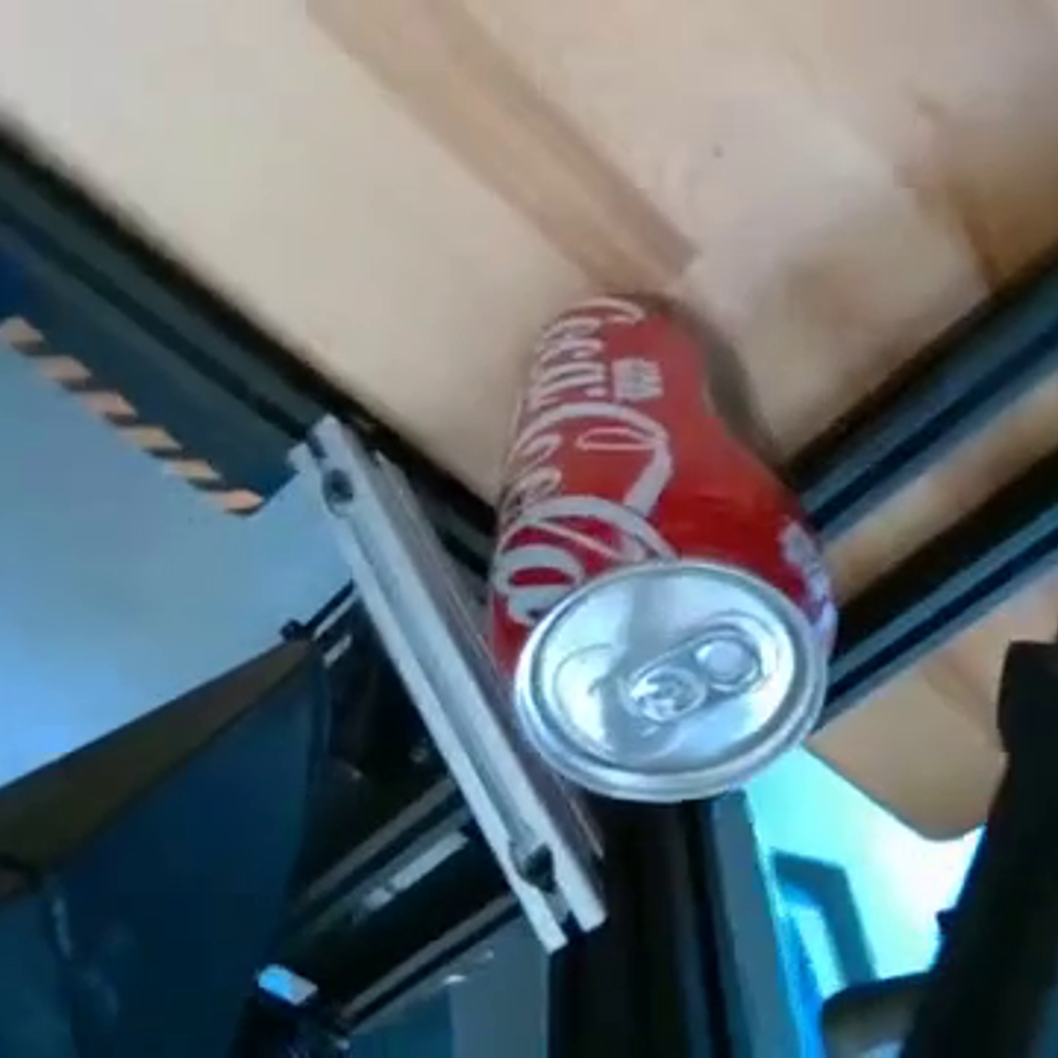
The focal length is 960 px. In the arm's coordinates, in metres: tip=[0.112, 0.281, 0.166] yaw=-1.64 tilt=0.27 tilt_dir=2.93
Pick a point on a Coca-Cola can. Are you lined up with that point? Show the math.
Coca-Cola can: at (662, 603)
Going straight down, the gripper lands at: (652, 213)
Offset right in the image ≈ 0.001 m
Offset up in the image ≈ -0.027 m
Image right, in the arm's axes = (cos(yaw), sin(yaw)) = (cos(-1.64), sin(-1.64)) = (-0.069, -0.998)
Image up, in the arm's axes = (-sin(yaw), cos(yaw)) = (0.998, -0.069)
Move = offset right × image right + offset up × image up = 0.001 × (-0.069, -0.998) + (-0.027) × (0.998, -0.069) = (-0.027, 0.001) m
New position = tip + move = (0.112, 0.281) + (-0.027, 0.001) = (0.085, 0.282) m
Distance to move = √((-0.027)² + 0.001²) = 0.027 m
Lined up (within 0.02 m)? 0.027 ≥ 0.02, so no
